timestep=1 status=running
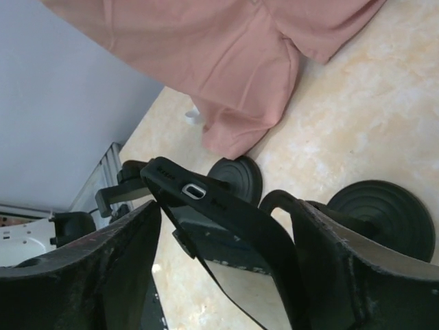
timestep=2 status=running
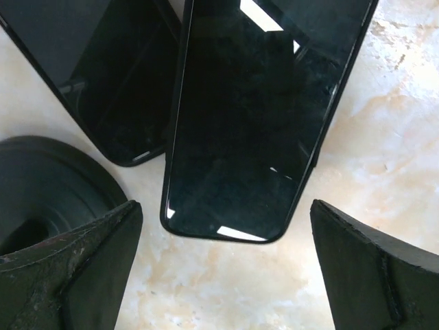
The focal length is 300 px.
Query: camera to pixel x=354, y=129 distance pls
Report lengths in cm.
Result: I'd estimate 15.0 centimeters.
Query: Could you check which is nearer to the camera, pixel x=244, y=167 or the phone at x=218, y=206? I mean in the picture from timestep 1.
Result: I'd say the phone at x=218, y=206.
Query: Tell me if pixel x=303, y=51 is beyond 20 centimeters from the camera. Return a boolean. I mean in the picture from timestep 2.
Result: False
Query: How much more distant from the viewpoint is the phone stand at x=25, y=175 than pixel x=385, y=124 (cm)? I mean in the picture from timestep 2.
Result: About 3.6 centimeters further away.
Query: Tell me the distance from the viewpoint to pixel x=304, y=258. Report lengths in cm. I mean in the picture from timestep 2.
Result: Close to 19.6 centimeters.
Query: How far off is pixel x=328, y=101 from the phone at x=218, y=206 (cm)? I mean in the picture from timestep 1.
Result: Around 32.8 centimeters.
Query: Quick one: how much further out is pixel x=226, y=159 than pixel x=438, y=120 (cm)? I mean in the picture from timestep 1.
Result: Pixel x=226, y=159 is farther by 18.1 centimeters.
